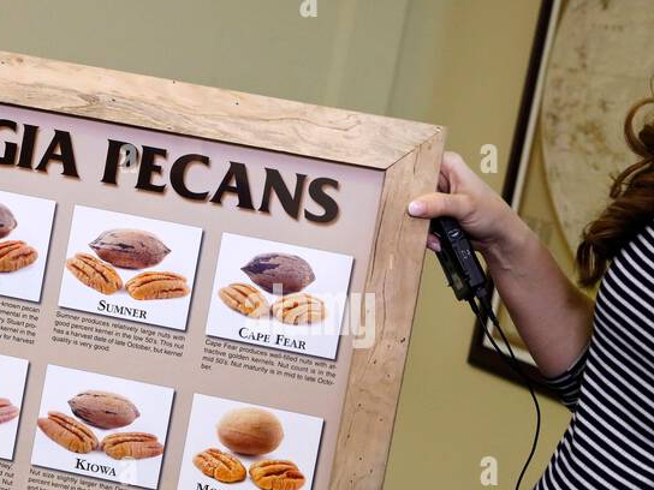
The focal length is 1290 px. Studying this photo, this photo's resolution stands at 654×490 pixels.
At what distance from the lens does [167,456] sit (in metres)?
1.28

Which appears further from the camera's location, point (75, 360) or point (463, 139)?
point (463, 139)

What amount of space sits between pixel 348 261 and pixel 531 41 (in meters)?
2.05

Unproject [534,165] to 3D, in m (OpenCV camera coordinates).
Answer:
(0.50, -0.19, 3.13)

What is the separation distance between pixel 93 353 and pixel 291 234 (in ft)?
0.76

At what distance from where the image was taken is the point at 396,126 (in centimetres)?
128

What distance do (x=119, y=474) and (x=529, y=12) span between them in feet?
7.30

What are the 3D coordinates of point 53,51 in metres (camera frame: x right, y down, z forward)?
(-0.62, -0.44, 2.99)

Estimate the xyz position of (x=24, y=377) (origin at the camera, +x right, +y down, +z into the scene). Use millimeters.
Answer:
(-304, 133, 1286)

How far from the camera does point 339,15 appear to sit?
3.34 metres

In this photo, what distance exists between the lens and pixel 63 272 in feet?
4.25

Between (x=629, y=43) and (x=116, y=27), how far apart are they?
3.80ft

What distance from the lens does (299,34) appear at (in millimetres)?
3280

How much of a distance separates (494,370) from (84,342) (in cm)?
195

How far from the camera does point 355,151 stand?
128 centimetres

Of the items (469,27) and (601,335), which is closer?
(601,335)

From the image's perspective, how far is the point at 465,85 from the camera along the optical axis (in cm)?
340

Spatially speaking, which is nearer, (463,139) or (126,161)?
(126,161)

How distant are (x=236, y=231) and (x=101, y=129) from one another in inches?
6.7

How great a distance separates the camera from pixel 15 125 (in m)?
1.31

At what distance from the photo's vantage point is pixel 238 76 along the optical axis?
127 inches
